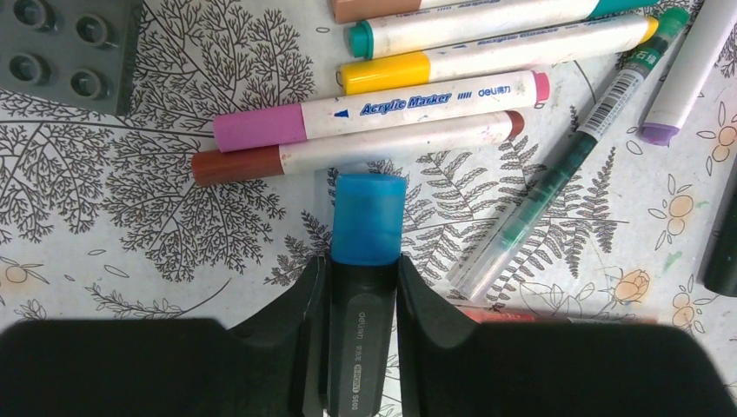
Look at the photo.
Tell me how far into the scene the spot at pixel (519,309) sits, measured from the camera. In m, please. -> ~0.174 m
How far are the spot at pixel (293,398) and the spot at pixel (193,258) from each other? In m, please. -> ~0.090 m
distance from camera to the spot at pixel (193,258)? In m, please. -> ~0.144 m
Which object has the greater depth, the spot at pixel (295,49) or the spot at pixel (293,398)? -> the spot at pixel (295,49)
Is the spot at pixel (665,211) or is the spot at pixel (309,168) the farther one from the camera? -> the spot at pixel (665,211)
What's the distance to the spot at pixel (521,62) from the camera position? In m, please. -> ~0.137 m
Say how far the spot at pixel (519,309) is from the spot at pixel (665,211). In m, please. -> ~0.083 m
